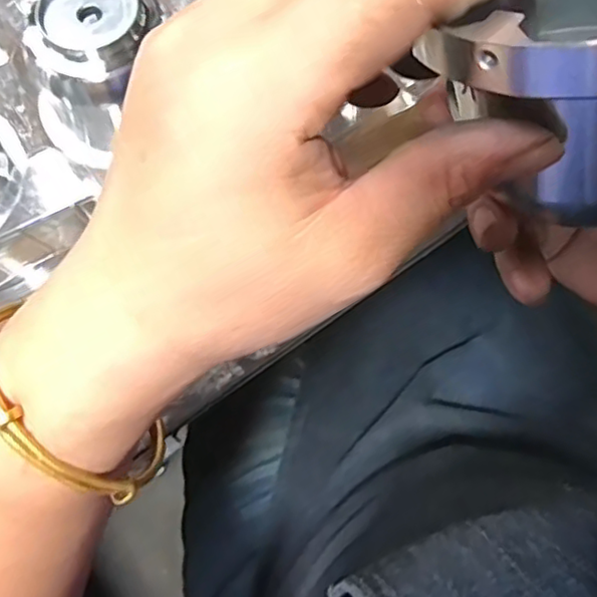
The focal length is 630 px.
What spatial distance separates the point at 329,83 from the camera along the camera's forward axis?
11.0 centimetres

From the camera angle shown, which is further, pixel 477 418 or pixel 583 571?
pixel 477 418

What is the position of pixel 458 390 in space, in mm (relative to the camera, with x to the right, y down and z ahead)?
(129, 70, 511)

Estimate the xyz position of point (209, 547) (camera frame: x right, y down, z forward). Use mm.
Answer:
(-63, 178, 513)

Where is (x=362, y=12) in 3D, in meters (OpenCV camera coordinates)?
(0.012, -0.052, 0.105)

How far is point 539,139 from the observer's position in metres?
0.13

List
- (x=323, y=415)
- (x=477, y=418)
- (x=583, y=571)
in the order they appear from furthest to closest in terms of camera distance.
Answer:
1. (x=323, y=415)
2. (x=477, y=418)
3. (x=583, y=571)

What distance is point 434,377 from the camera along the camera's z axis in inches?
20.25

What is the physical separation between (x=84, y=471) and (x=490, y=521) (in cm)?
16.4

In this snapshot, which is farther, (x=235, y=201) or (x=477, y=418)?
(x=477, y=418)

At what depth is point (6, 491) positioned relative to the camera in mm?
171

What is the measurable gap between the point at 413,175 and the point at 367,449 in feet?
1.21

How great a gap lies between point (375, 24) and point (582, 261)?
0.15 meters

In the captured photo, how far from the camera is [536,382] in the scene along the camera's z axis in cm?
50.7

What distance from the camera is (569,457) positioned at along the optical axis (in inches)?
18.19

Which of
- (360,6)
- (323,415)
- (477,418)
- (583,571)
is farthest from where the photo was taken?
(323,415)

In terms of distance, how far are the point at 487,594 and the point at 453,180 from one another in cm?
15.6

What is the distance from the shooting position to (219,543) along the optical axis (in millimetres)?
506

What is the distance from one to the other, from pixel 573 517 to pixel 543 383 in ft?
0.89

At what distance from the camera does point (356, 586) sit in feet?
0.77

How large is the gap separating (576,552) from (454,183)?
0.17m

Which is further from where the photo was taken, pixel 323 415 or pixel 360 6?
pixel 323 415

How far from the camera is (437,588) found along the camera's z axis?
22.9cm
